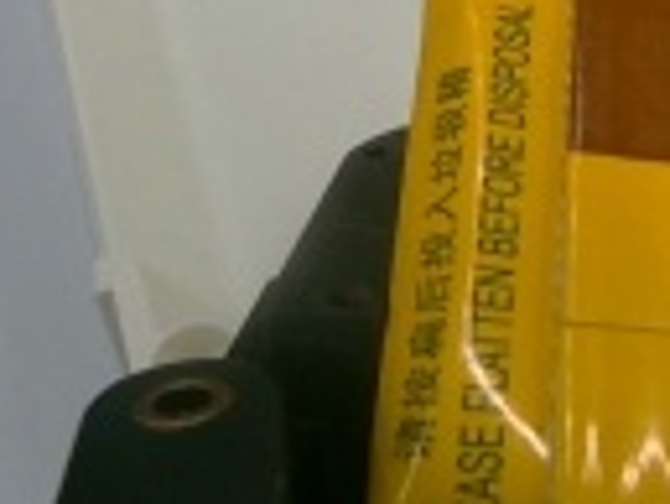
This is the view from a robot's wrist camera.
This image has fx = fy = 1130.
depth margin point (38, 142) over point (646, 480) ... 24.8 centimetres
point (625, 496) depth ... 6.8 centimetres
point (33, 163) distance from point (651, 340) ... 26.2 centimetres
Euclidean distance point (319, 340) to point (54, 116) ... 25.2 centimetres
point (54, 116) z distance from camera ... 31.7 centimetres
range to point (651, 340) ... 7.1 centimetres
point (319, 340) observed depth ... 7.8 centimetres
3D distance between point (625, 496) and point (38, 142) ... 26.7 centimetres
